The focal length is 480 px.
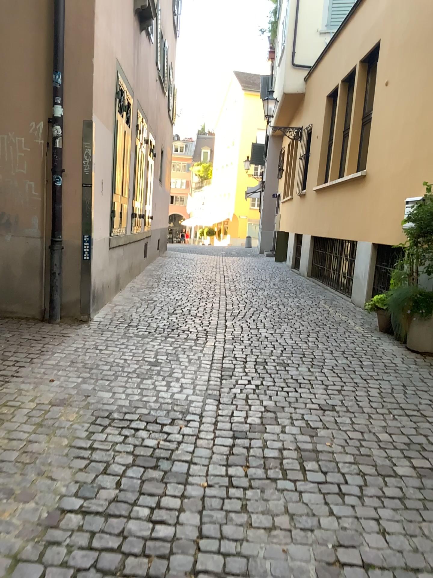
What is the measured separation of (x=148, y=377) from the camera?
3.62 metres

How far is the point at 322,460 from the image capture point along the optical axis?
252cm

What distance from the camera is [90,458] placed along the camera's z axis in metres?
2.39

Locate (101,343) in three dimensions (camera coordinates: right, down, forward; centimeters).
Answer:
(-103, 54, 434)

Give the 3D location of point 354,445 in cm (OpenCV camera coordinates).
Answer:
(78, 92, 272)

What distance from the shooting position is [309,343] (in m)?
4.84

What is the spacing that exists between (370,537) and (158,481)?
0.95m

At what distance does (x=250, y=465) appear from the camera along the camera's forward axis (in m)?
2.44

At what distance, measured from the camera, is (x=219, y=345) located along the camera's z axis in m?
4.59

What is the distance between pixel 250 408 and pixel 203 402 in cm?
32

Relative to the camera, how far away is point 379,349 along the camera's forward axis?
15.7 ft

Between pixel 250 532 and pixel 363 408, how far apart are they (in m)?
1.62

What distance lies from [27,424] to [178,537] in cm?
124

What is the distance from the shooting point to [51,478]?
2174 mm

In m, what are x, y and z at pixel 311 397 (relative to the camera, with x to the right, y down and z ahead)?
(0.68, 0.81, 3.42)

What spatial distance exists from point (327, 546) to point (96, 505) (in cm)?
94

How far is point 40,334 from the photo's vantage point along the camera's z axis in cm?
446
